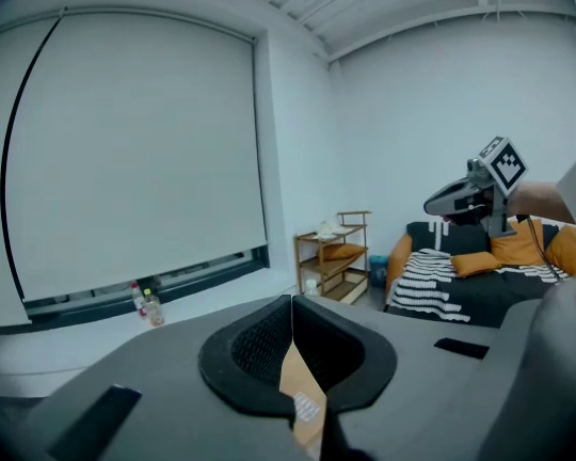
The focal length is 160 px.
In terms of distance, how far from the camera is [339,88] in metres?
1.468

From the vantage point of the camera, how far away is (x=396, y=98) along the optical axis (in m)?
1.140

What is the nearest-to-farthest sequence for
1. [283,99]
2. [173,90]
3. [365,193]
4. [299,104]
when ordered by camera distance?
[173,90], [283,99], [299,104], [365,193]

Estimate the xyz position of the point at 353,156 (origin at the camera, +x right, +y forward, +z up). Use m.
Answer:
(0.741, 1.630, 0.827)

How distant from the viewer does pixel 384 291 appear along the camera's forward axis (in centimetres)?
143.9

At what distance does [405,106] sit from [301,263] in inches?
71.24

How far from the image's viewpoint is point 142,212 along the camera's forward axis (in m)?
0.712

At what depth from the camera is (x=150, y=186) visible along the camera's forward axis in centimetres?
72.6

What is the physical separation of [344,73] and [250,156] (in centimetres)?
168.8

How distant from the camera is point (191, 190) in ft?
2.909

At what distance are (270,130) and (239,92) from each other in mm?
440

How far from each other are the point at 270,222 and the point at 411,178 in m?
1.391

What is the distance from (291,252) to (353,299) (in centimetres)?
70.5

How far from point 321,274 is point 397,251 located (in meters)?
0.595

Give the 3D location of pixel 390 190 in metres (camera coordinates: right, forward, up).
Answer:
(1.052, 1.454, 0.395)

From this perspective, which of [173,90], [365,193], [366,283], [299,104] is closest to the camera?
[173,90]

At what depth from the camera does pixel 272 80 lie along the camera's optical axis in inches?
37.34

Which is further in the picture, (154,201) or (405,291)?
(405,291)

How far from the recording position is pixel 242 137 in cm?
107.3

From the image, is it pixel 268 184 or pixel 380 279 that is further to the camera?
pixel 380 279

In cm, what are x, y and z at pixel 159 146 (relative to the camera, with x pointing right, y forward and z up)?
(-75.0, 71.9, 47.2)

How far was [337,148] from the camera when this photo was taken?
61.36 inches

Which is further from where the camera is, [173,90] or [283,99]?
[283,99]
